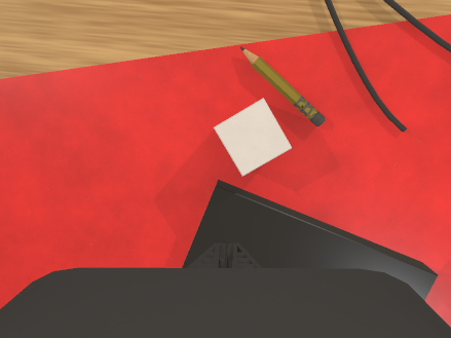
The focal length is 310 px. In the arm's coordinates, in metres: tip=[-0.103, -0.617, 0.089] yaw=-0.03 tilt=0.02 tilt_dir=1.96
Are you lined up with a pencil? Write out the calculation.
Pencil: at (285, 88)
Spot straight below the gripper: (232, 184)
Error right in the image ~ 0.044 m
Error up in the image ~ 0.082 m
Image right, in the arm's axes = (cos(yaw), sin(yaw)) = (cos(-0.03), sin(-0.03)) = (1.000, -0.030)
Image up, in the arm's axes = (-sin(yaw), cos(yaw)) = (0.030, 1.000)
Move = error right * image right + error up * image up = 0.044 * (1.000, -0.030) + 0.082 * (0.030, 1.000) = (0.046, 0.081) m
Goal = tip + move = (-0.103, -0.617) + (0.046, 0.081) = (-0.057, -0.536) m
Length of the move = sqrt(0.046**2 + 0.081**2) = 0.093 m
Lined up (within 0.02 m)? 0.093 >= 0.02, so no
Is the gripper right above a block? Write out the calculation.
Block: at (253, 137)
Spot straight below the gripper: (232, 184)
Error right in the image ~ 0.016 m
Error up in the image ~ 0.045 m
Image right, in the arm's axes = (cos(yaw), sin(yaw)) = (cos(-0.03), sin(-0.03)) = (1.000, -0.030)
Image up, in the arm's axes = (-sin(yaw), cos(yaw)) = (0.030, 1.000)
Move = error right * image right + error up * image up = 0.016 * (1.000, -0.030) + 0.045 * (0.030, 1.000) = (0.017, 0.045) m
Goal = tip + move = (-0.103, -0.617) + (0.017, 0.045) = (-0.086, -0.572) m
Length of the move = sqrt(0.017**2 + 0.045**2) = 0.048 m
Lined up (within 0.02 m)? 0.048 >= 0.02, so no
